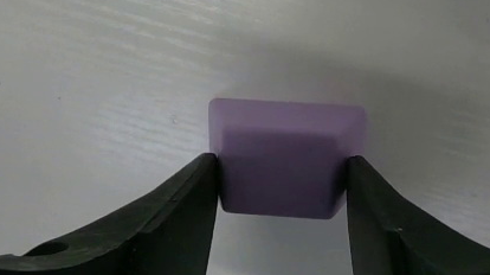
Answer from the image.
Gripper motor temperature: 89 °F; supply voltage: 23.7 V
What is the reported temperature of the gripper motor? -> The reported gripper motor temperature is 89 °F.
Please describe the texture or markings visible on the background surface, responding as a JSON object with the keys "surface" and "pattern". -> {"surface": "pale grey background", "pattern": "faint streaks"}
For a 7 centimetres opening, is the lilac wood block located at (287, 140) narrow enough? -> Yes
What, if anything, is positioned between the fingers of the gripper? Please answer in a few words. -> A purple block.
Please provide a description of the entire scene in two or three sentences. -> Two dark gripper fingers extend from the lower part of the view and meet the sides of a purple block. The block is set against a pale grey surface with faint streaks. No other separate objects are visible.
